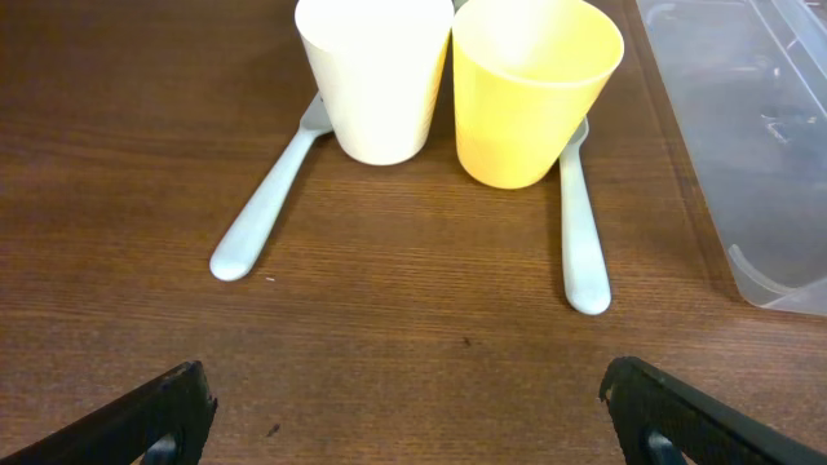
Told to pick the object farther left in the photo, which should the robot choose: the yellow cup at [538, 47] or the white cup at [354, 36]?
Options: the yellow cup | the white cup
the white cup
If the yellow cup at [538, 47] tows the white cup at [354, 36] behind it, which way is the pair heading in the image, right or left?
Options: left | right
right
